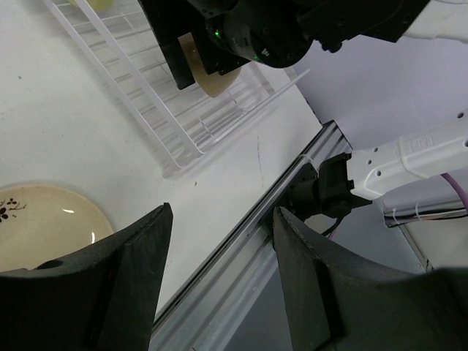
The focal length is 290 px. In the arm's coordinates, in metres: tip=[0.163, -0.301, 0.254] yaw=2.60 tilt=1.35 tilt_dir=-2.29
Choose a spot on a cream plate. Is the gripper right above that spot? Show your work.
Cream plate: pixel (44, 227)
Spot straight below the gripper: (101, 257)
Offset right in the picture ~ -0.063 m
Offset up in the picture ~ 0.025 m
Picture right, in the arm's axes = (cos(yaw), sin(yaw)) = (cos(2.60), sin(2.60)) = (-0.857, 0.516)
Picture up, in the arm's axes = (-sin(yaw), cos(yaw)) = (-0.516, -0.857)
Move = offset right * picture right + offset up * picture up = -0.063 * (-0.857, 0.516) + 0.025 * (-0.516, -0.857) = (0.041, -0.054) m
Target = tip + move = (0.163, -0.301) + (0.041, -0.054) = (0.204, -0.355) m
Distance to move = sqrt(0.041**2 + (-0.054)**2) = 0.068 m
Lined up (within 0.02 m)? 0.068 >= 0.02, so no
